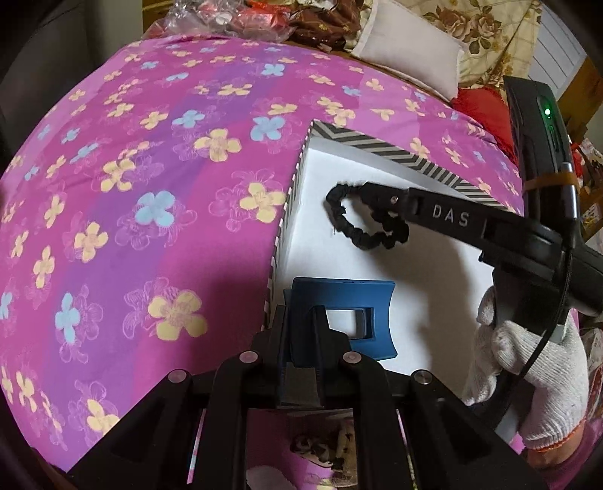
**Question:** what depth is the blue rectangular hair clip seen at <354, 302> at
**Answer:** 13.1 centimetres

**Question:** Where in the image can you see the bedspread?
**Answer:** <151, 189>

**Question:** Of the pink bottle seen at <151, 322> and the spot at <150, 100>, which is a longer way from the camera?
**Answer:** no pink bottle in this image

**Question:** Is the spot at <408, 284> less than 8 centimetres away from where the picture was taken?
**Answer:** no

**Question:** Tell me the distance between the camera and the scrunchie seen at <339, 222>.
**Answer:** 18.6 centimetres

**Question:** Need to know if the spot at <244, 271> is further from the camera than the shallow white tray seen at <377, 145>.
**Answer:** no

